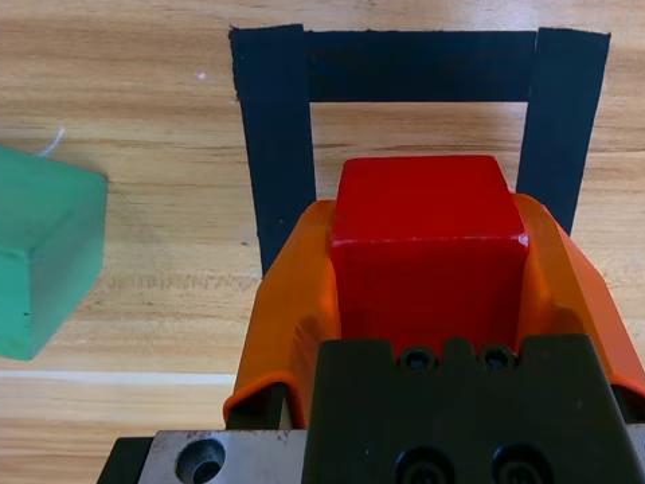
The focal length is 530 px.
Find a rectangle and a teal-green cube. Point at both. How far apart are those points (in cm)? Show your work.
Rectangle: pixel (423, 66), depth ≈ 14.6 cm
Teal-green cube: pixel (20, 244), depth ≈ 12.9 cm
Gap across the image ≈ 11.1 cm
Depth gap = 14.6 - 12.9 = 1.7 cm
Straight-line distance = √(gap across the image² + depth gap²) = √(11.1² + 1.7²) = 11.2 cm
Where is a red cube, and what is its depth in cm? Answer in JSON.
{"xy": [426, 230], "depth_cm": 11.3}
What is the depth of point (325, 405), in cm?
7.3
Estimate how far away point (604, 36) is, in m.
0.142
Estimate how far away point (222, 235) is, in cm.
17.3
